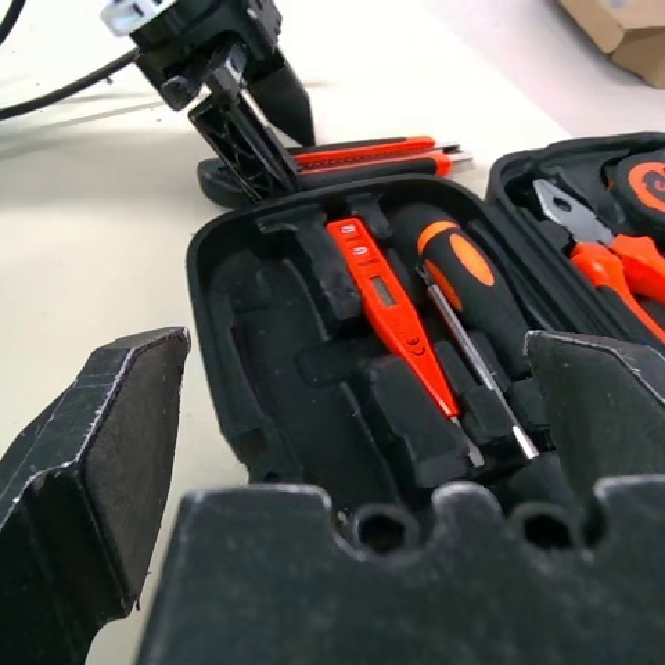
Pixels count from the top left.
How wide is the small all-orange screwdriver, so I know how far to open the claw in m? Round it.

About 0.02 metres.

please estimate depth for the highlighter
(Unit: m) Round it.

Not in view.

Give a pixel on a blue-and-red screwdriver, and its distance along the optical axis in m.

Not in frame.

